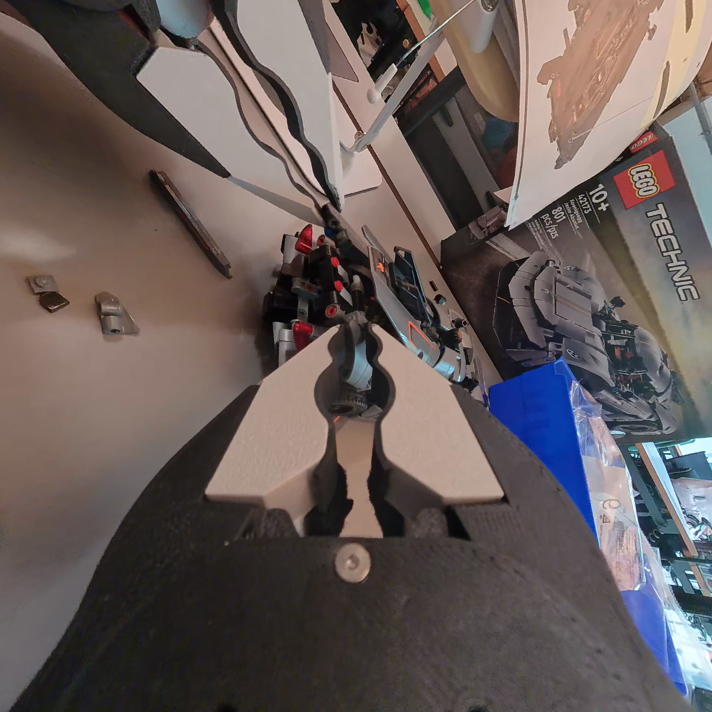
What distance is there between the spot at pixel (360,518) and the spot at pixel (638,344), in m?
0.425 metres.
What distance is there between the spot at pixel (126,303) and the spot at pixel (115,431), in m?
0.065 metres.
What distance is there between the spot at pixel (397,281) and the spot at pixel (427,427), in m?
0.118 metres.
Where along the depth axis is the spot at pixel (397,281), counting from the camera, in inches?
7.0 inches.
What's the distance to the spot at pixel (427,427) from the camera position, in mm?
80 millimetres.
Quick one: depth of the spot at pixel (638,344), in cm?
39.0 centimetres.
